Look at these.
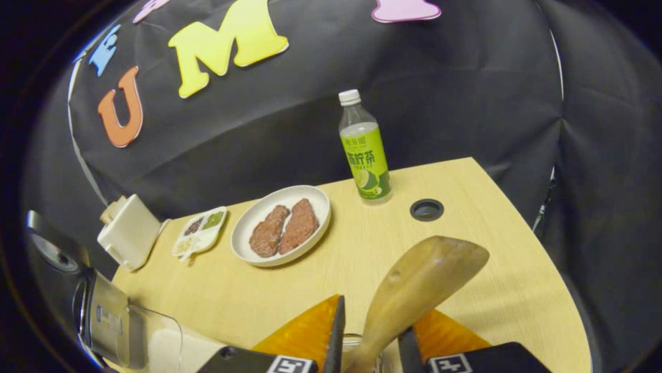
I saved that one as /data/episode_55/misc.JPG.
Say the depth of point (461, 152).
57.0cm
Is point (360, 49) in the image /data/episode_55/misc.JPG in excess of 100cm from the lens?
No
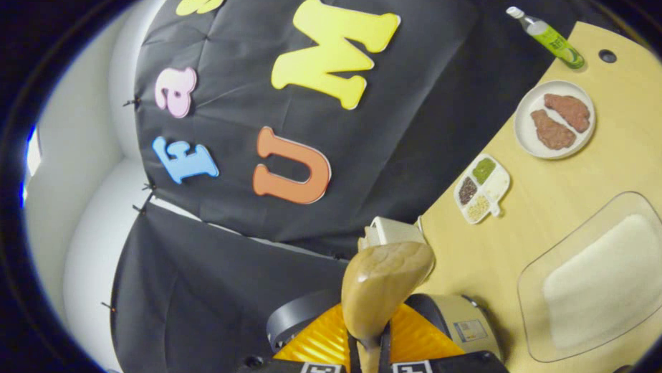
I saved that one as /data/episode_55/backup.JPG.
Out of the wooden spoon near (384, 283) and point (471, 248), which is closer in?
The wooden spoon near (384, 283)
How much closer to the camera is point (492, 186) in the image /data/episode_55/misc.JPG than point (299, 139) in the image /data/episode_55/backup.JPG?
43.5cm
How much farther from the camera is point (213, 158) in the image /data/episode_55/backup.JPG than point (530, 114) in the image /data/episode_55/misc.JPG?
41.7cm
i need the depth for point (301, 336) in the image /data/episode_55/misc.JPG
8.6cm
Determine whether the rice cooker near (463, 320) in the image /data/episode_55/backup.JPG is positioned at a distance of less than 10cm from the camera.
No
